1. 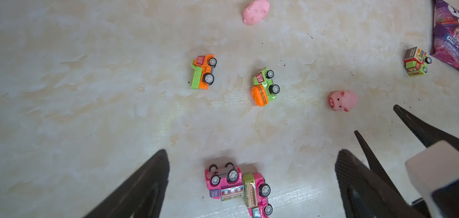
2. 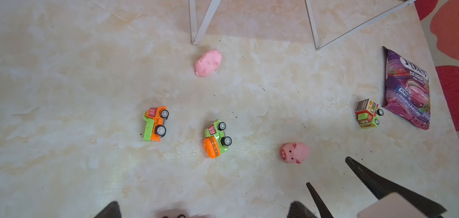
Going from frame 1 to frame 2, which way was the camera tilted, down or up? up
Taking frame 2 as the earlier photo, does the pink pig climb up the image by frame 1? yes
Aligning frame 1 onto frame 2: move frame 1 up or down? down
